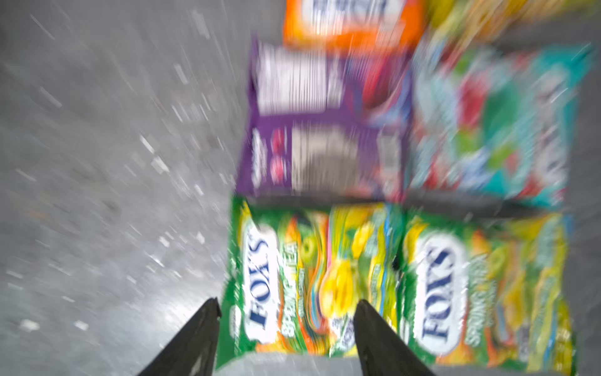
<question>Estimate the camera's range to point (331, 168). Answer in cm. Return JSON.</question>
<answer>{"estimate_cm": 17.8}</answer>
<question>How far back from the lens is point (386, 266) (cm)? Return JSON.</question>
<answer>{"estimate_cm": 18.2}</answer>
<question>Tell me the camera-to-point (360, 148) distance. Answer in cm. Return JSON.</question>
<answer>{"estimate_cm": 17.9}</answer>
